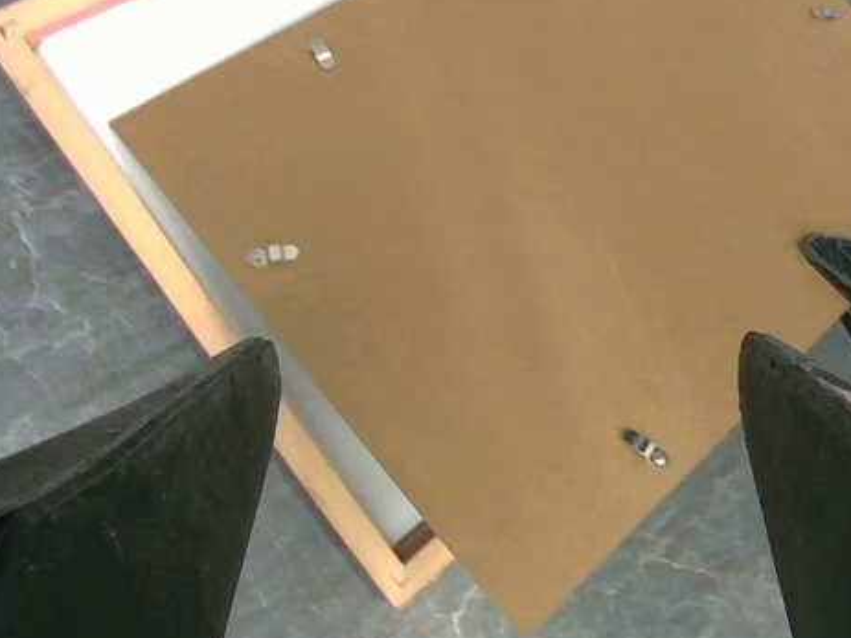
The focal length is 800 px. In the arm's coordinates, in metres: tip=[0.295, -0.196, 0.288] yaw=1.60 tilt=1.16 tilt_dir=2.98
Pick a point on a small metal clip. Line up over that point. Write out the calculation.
Small metal clip: at (642, 445)
Spot straight below the gripper: (295, 415)
Gap right in the image ≈ 0.144 m
Gap up in the image ≈ -0.016 m
Image right, in the arm's axes = (cos(yaw), sin(yaw)) = (cos(1.60), sin(1.60)) = (-0.029, 1.000)
Image up, in the arm's axes = (-sin(yaw), cos(yaw)) = (-1.000, -0.029)
Move = gap right · image right + gap up · image up = 0.144 · (-0.029, 1.000) + (-0.016) · (-1.000, -0.029) = (0.012, 0.144) m
New position = tip + move = (0.295, -0.196) + (0.012, 0.144) = (0.307, -0.052) m
Distance to move = √(0.012² + 0.144²) = 0.144 m
Lined up before the move (within 0.02 m)? 0.144 ≥ 0.02, so no
